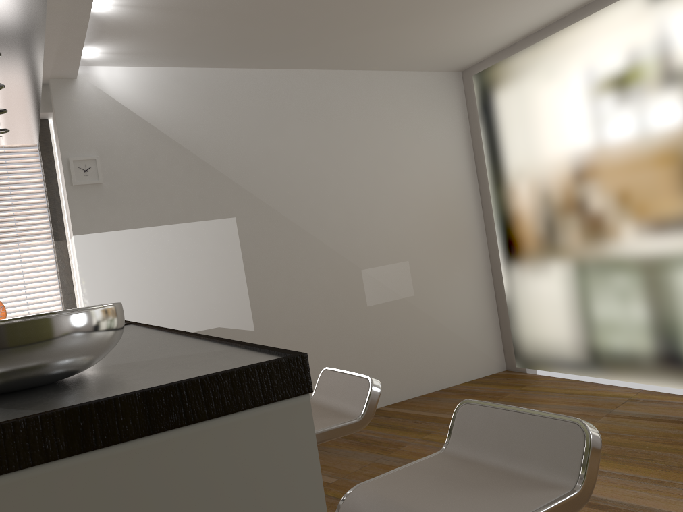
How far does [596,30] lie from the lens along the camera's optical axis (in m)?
4.17

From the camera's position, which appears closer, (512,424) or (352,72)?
(512,424)

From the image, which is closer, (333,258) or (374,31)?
(374,31)

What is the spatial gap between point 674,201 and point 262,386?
3.83m

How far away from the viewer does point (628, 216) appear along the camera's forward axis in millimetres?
4134

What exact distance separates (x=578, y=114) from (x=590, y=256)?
1.05 m

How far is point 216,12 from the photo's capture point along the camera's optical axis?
3.45 meters

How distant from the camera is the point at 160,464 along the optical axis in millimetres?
713

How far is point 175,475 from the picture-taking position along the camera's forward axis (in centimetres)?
72

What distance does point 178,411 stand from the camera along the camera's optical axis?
72 centimetres

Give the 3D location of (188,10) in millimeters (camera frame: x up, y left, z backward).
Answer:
(1384, 861, -3373)

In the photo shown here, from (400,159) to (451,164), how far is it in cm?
54

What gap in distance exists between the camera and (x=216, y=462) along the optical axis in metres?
0.74

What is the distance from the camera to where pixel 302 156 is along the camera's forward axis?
4656mm

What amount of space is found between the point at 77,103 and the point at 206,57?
0.90 m

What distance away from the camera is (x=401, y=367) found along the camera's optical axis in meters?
4.94

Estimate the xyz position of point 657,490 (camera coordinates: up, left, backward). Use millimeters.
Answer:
(-1056, -1422, -2695)

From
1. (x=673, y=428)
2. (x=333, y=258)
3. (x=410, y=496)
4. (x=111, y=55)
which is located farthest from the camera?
(x=333, y=258)

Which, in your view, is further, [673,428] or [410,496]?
[673,428]

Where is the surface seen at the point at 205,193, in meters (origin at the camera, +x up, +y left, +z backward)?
(0.45, 0.97, -4.28)

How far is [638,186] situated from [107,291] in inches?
142

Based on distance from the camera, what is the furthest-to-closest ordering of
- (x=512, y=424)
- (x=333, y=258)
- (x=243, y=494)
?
(x=333, y=258) > (x=512, y=424) > (x=243, y=494)

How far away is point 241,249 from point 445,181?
6.48ft
